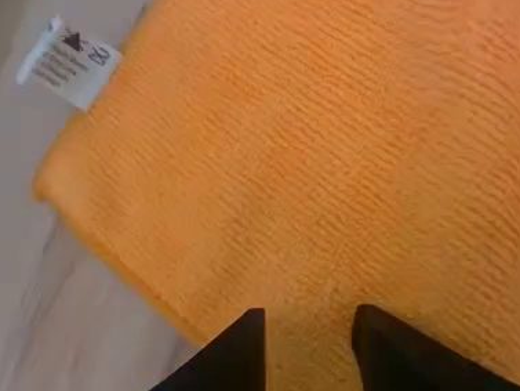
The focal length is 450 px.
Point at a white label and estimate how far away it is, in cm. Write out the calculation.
Location: (71, 64)
Opposite edges: (33, 47), (103, 87)
Apparent size = sqrt((103 - 33)^2 + (87 - 47)^2) = 81 px
Physical size ≈ 2.4 cm
Distance = focal length * physical size / apparent size = 450 * 2.4 / 81 = 13.3 cm
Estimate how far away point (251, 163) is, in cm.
11.7
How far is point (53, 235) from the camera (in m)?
0.134
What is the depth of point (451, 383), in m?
0.066
